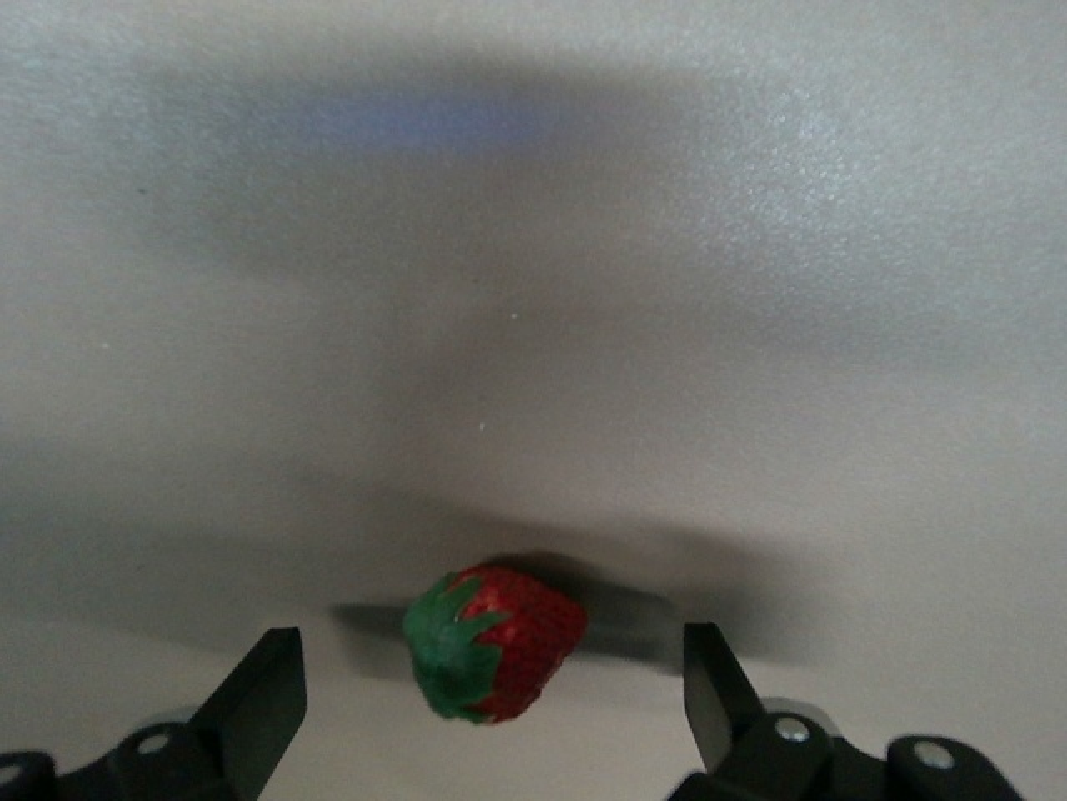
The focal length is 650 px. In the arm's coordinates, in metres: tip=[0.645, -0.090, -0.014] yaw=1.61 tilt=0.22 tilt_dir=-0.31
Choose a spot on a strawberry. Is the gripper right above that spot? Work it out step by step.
Strawberry: pixel (490, 633)
Spot straight below the gripper: (495, 638)
Offset right in the image: about 0.003 m
Offset up in the image: about 0.025 m
Image right, in the arm's axes = (cos(yaw), sin(yaw)) = (cos(1.61), sin(1.61)) = (-0.039, 0.999)
Image up, in the arm's axes = (-sin(yaw), cos(yaw)) = (-0.999, -0.039)
Move = offset right * image right + offset up * image up = 0.003 * (-0.039, 0.999) + 0.025 * (-0.999, -0.039) = (-0.025, 0.002) m
Goal = tip + move = (0.645, -0.090) + (-0.025, 0.002) = (0.620, -0.088) m
Length of the move = sqrt((-0.025)^2 + 0.002^2) = 0.025 m
Lined up (within 0.02 m)? 0.025 >= 0.02, so no
